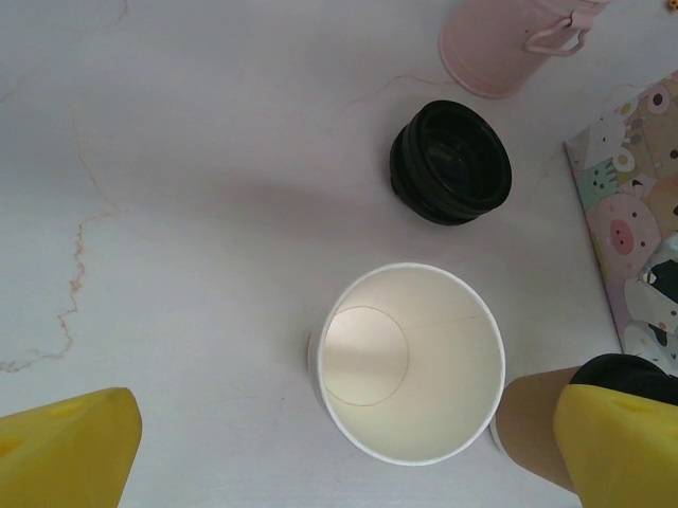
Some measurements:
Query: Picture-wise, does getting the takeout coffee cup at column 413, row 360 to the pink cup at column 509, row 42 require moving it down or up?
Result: Up
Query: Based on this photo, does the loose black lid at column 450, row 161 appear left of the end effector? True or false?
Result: False
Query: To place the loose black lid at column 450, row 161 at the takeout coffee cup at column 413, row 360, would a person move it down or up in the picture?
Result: Down
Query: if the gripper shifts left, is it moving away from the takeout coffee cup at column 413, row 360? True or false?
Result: True
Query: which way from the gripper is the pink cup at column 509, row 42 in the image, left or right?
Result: Right
